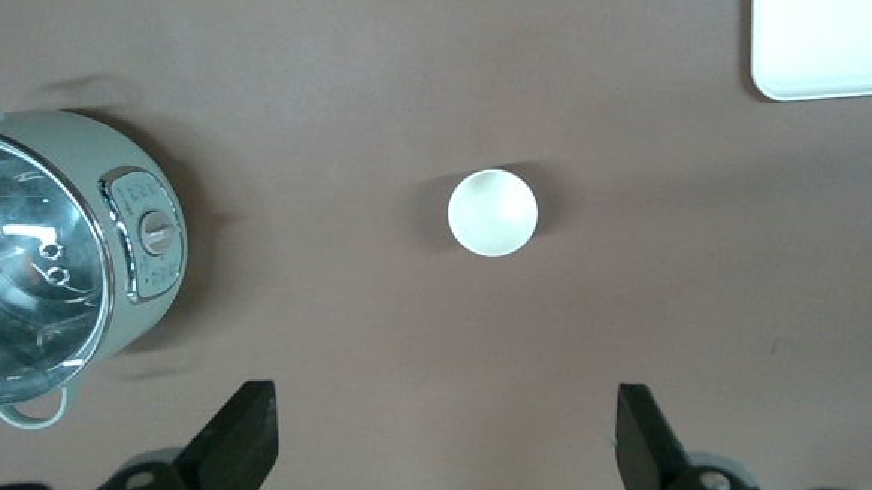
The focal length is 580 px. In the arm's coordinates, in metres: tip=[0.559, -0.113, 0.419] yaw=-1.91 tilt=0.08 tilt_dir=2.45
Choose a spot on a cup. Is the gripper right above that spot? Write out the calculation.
Cup: pixel (493, 212)
Going straight down, the gripper lands at: (483, 194)
Offset right in the image: about 0.009 m
Offset up in the image: about -0.017 m
Image right, in the arm's axes = (cos(yaw), sin(yaw)) = (cos(-1.91), sin(-1.91)) = (-0.333, -0.943)
Image up, in the arm's axes = (-sin(yaw), cos(yaw)) = (0.943, -0.333)
Move = offset right * image right + offset up * image up = 0.009 * (-0.333, -0.943) + (-0.017) * (0.943, -0.333) = (-0.019, -0.003) m
New position = tip + move = (0.559, -0.113) + (-0.019, -0.003) = (0.540, -0.116) m
Distance to move = sqrt((-0.019)^2 + (-0.003)^2) = 0.019 m
Lined up (within 0.02 m)? 0.019 < 0.02, so yes
